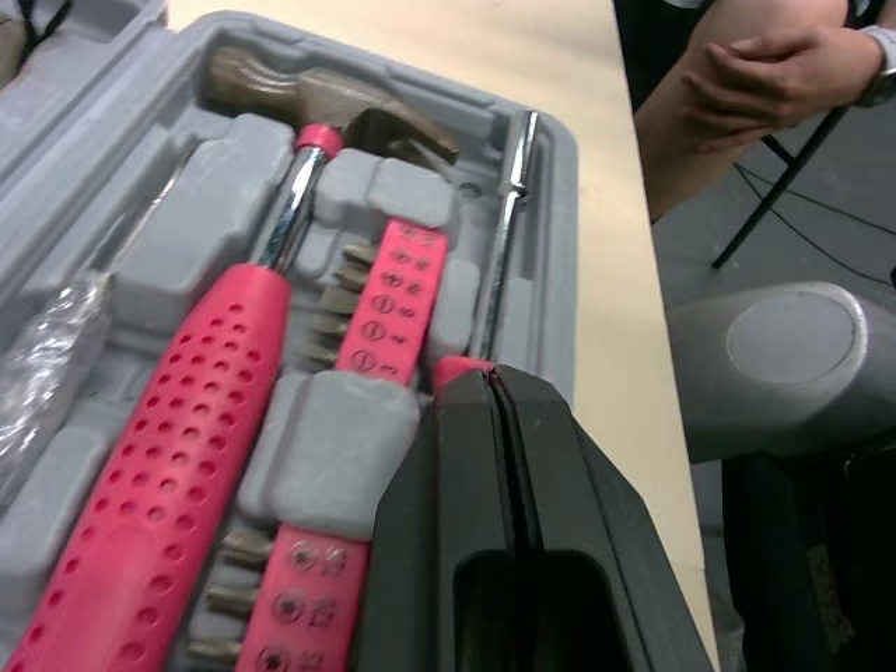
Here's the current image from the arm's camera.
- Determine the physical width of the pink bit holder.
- Roughly 1.6 cm.
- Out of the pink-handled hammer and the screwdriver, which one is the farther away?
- the screwdriver
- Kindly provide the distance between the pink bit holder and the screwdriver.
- Roughly 4.7 cm in a straight line.
